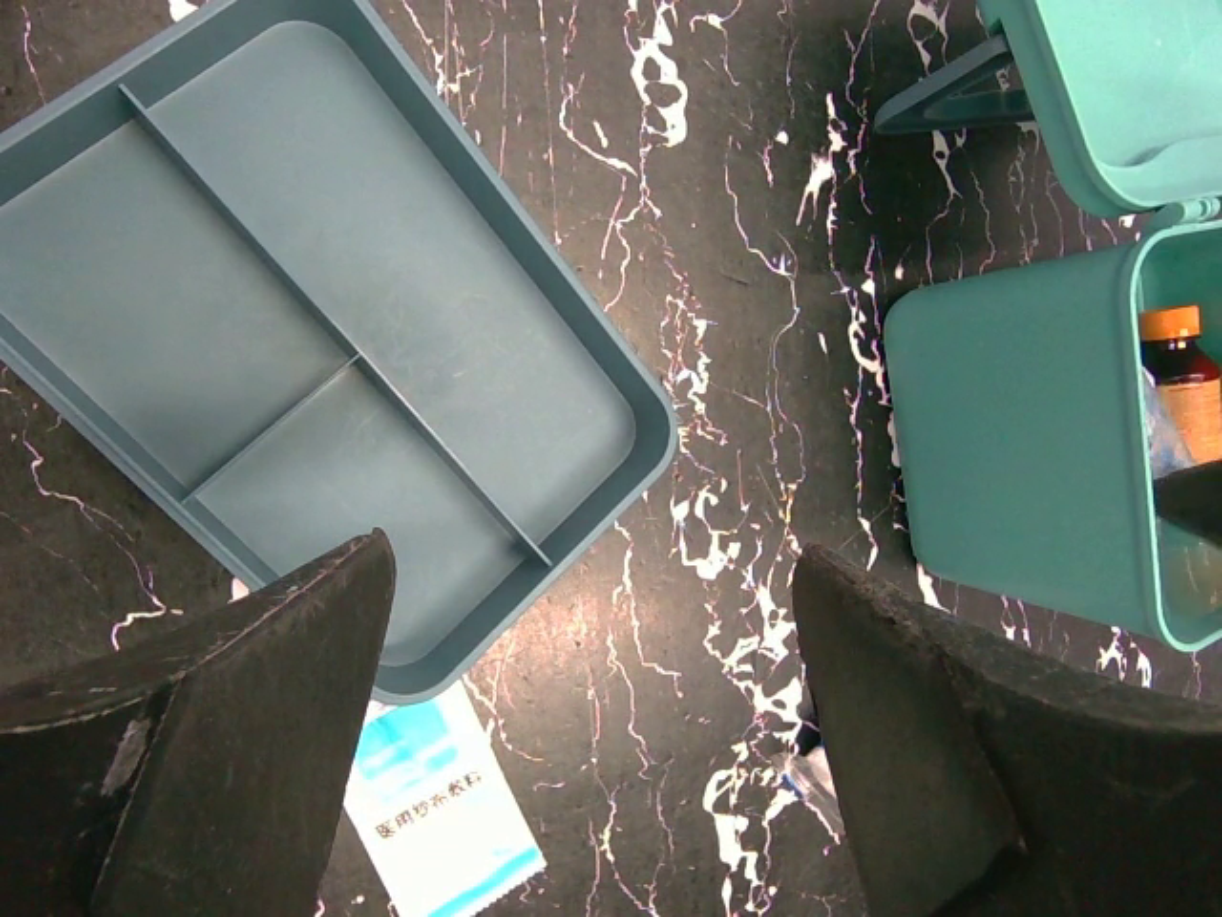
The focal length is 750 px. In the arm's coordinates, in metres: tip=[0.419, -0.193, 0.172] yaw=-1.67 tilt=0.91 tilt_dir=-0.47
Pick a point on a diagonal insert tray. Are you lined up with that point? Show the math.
Diagonal insert tray: at (327, 363)
Where the gripper would land if it went straight down: (431, 498)
Gap right in the picture ≈ -0.037 m
Gap up in the picture ≈ 0.050 m
Picture right, in the arm's axes = (cos(yaw), sin(yaw)) = (cos(-1.67), sin(-1.67)) = (-0.099, -0.995)
Picture up, in the arm's axes = (-sin(yaw), cos(yaw)) = (0.995, -0.099)
Move = gap right * picture right + gap up * picture up = -0.037 * (-0.099, -0.995) + 0.050 * (0.995, -0.099) = (0.053, 0.032) m
New position = tip + move = (0.419, -0.193) + (0.053, 0.032) = (0.472, -0.161) m
Distance to move = sqrt(0.053^2 + 0.032^2) = 0.062 m
Lined up (within 0.02 m)? 0.062 >= 0.02, so no
